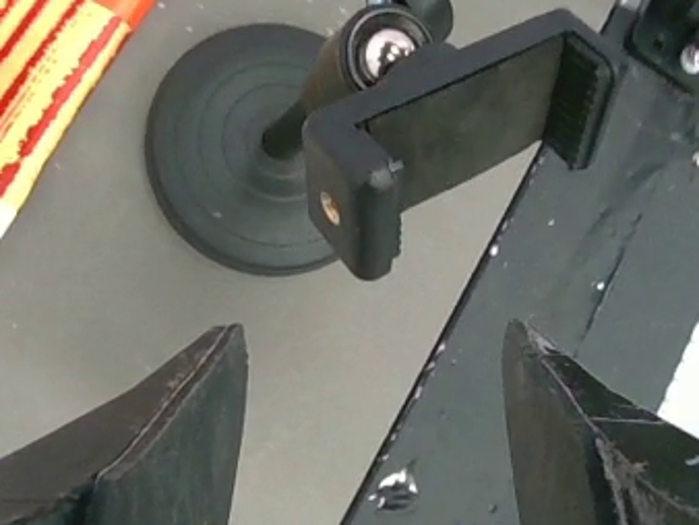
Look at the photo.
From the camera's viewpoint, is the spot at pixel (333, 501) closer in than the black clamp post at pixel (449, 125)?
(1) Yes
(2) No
2
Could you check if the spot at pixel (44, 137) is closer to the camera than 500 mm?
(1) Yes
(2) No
1
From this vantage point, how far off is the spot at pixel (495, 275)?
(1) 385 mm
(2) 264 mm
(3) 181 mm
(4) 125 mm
1
